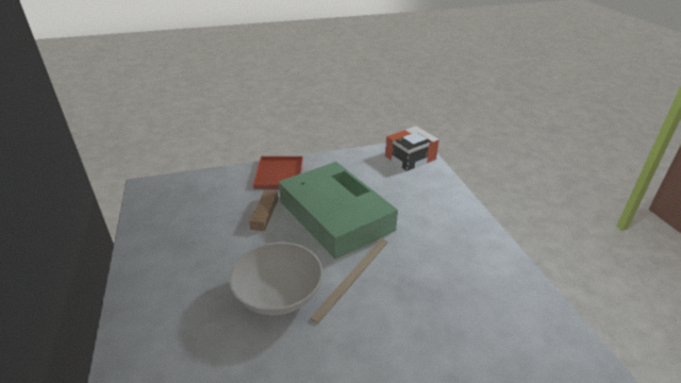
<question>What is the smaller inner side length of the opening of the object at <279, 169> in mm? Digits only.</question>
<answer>99</answer>
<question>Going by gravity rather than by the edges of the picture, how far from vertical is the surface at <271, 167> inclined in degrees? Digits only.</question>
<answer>90</answer>
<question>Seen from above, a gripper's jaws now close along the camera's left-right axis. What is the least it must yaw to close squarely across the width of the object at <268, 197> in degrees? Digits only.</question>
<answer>8</answer>
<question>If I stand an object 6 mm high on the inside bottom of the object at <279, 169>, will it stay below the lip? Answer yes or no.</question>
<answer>Yes</answer>
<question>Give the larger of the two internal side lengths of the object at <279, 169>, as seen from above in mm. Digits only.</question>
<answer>119</answer>
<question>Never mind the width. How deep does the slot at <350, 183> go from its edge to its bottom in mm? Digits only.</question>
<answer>44</answer>
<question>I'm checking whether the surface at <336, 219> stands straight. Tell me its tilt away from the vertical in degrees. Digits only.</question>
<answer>90</answer>
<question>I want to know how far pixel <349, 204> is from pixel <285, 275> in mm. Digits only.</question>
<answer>187</answer>
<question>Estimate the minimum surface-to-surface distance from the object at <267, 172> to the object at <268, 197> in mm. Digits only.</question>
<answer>33</answer>
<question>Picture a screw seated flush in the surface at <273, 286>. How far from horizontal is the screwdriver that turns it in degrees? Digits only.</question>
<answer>90</answer>
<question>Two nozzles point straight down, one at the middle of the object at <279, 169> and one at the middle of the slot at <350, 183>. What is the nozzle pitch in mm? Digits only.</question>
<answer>199</answer>
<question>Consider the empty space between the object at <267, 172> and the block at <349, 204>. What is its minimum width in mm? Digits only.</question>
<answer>18</answer>
